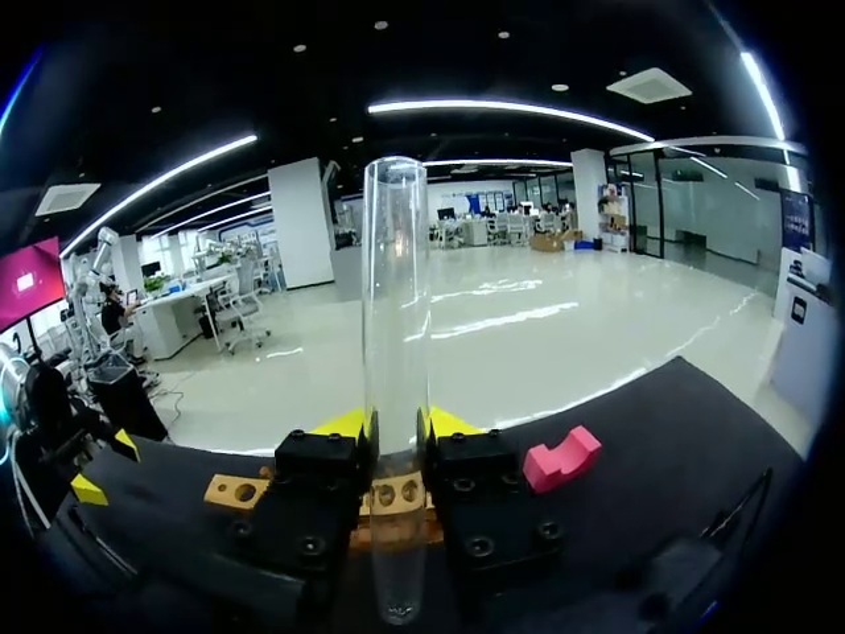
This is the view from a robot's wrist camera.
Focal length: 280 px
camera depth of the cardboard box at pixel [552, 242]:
544.5 cm.
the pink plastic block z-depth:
21.7 cm.
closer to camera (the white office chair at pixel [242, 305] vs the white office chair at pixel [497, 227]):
The white office chair at pixel [242, 305].
